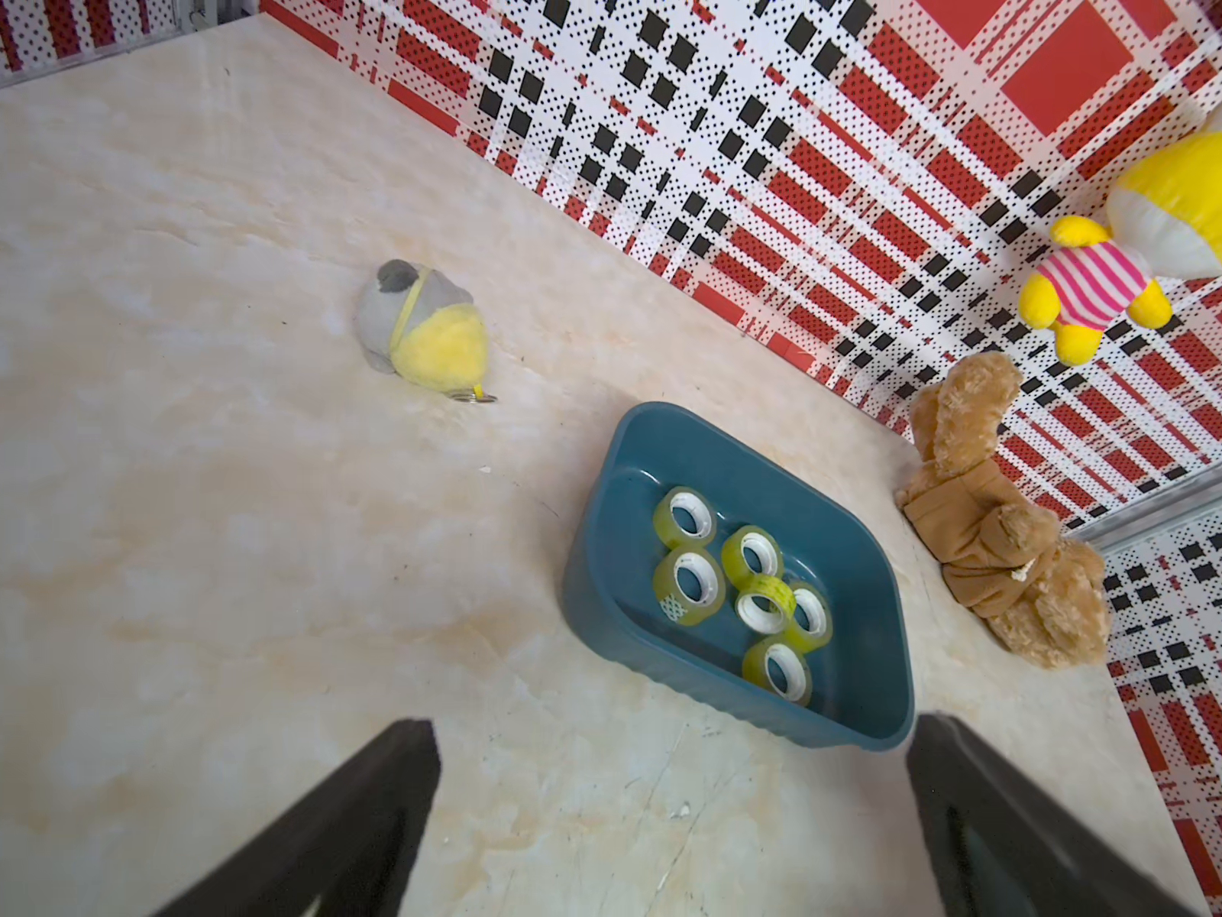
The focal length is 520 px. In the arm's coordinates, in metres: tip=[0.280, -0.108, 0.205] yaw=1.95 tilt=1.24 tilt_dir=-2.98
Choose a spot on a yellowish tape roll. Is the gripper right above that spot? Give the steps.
Yellowish tape roll: pixel (758, 663)
Going straight down, the gripper lands at: (428, 848)
Offset right in the image ≈ 0.184 m
Offset up in the image ≈ 0.102 m
Image right, in the arm's axes = (cos(yaw), sin(yaw)) = (cos(1.95), sin(1.95)) = (-0.370, 0.929)
Image up, in the arm's axes = (-sin(yaw), cos(yaw)) = (-0.929, -0.370)
Move = offset right × image right + offset up × image up = 0.184 × (-0.370, 0.929) + 0.102 × (-0.929, -0.370) = (-0.163, 0.133) m
Goal = tip + move = (0.280, -0.108) + (-0.163, 0.133) = (0.117, 0.025) m
Length of the move = √((-0.163)² + 0.133²) = 0.210 m
Lined up (within 0.02 m)? 0.210 ≥ 0.02, so no
